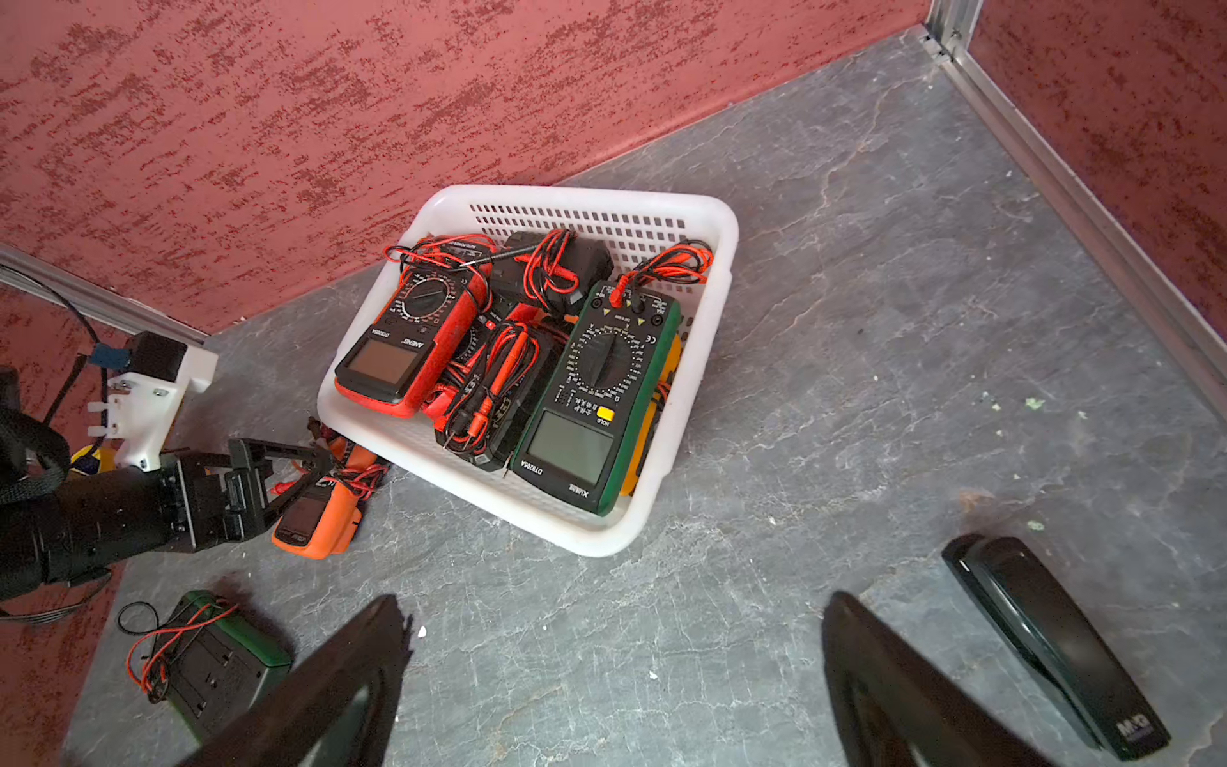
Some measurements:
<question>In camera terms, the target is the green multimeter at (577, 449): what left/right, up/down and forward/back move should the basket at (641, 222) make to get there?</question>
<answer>Left: 5.2 cm, down: 17.6 cm, back: 5.0 cm</answer>
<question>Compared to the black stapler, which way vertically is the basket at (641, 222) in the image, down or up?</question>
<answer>Up</answer>
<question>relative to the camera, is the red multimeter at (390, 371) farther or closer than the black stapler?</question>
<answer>Farther</answer>
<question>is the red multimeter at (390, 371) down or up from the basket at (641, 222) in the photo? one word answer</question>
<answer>Down</answer>
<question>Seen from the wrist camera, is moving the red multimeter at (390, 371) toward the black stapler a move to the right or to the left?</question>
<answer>Right</answer>
